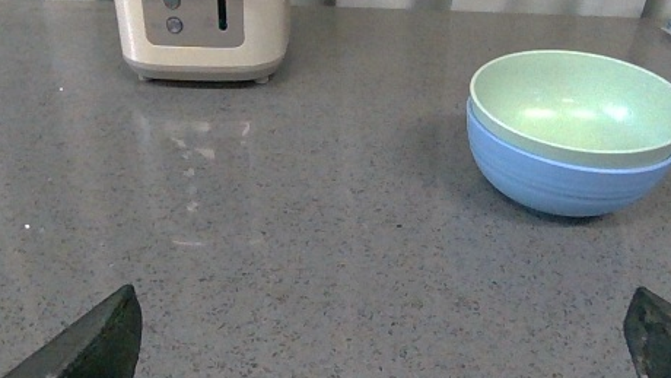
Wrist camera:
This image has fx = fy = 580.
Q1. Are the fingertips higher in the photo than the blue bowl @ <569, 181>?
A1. No.

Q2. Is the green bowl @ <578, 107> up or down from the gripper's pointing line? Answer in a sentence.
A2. Shift down.

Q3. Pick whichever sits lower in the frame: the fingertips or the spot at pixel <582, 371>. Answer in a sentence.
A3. In the frame, the spot at pixel <582, 371> appears lower than the fingertips.

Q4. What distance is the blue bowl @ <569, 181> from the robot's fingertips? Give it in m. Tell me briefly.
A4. 0.263 m, roughly.

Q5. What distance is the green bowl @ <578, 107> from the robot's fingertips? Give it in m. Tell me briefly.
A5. 0.375 m, roughly.

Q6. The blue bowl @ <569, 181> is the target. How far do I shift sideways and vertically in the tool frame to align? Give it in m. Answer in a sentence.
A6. It's 0.131 m right and 0.093 m down.

